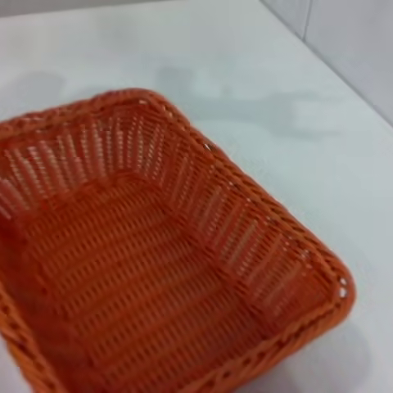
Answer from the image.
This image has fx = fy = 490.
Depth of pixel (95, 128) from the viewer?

453 millimetres.

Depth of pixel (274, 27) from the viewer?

751 millimetres.

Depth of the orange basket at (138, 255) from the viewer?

418 millimetres.

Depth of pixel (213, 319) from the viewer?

376 millimetres.

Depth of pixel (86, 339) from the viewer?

363 millimetres.

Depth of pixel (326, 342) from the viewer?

380 millimetres.

